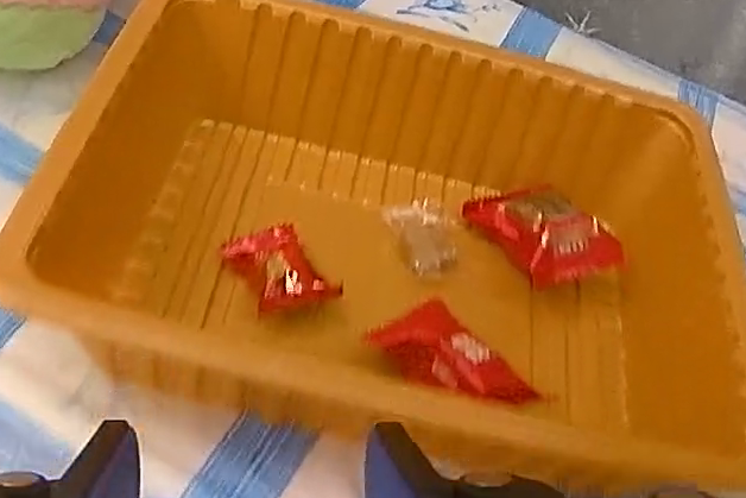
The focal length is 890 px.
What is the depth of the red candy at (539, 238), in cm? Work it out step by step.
True size ≈ 3.6 cm
Endpoints: (516, 264), (572, 204)
Apparent size = √((572 - 516)² + (264 - 204)²) = 82 px
Distance = focal length × true size / apparent size = 890 × 3.6 / 82 = 39.1 cm
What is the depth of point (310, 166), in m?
0.422
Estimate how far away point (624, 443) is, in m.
0.255
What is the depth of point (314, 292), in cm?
34.3
